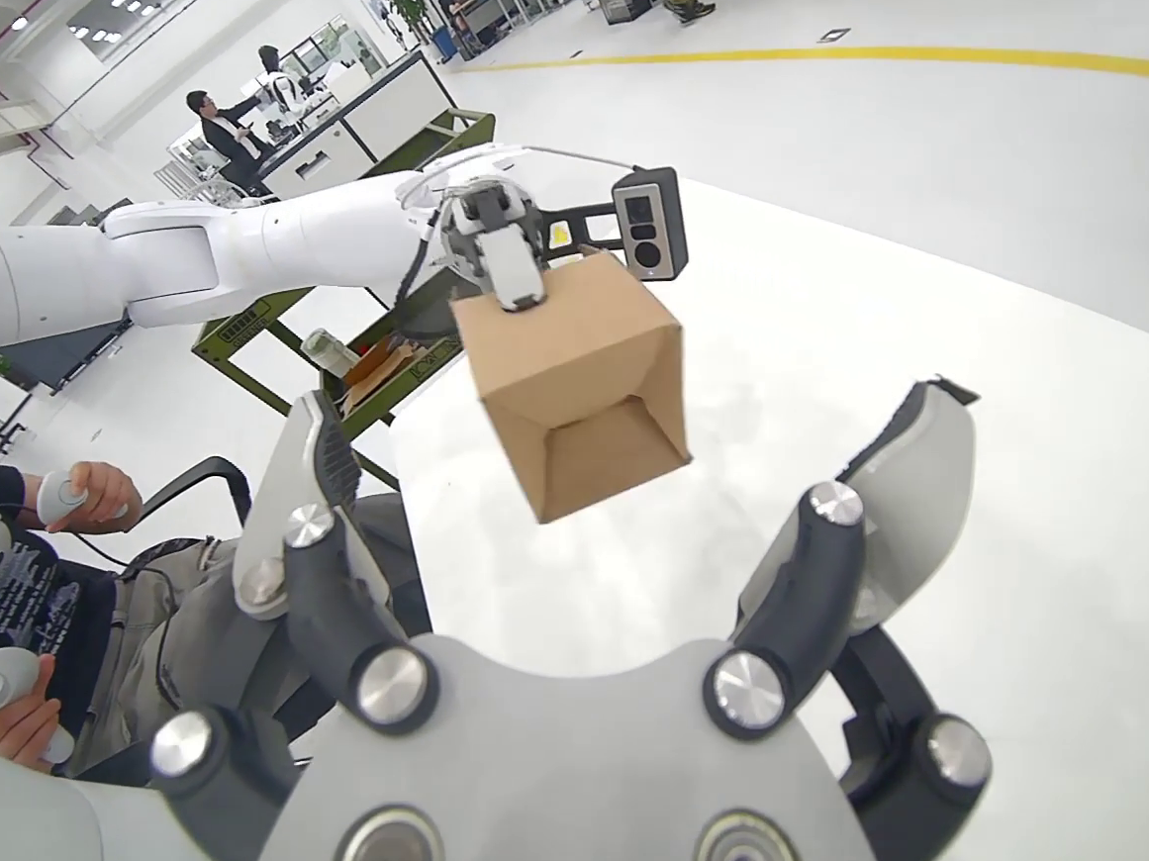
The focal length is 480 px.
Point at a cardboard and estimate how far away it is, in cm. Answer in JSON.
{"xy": [578, 379], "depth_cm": 18.5}
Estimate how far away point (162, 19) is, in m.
4.406
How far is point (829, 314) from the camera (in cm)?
45.2
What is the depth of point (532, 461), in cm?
19.9
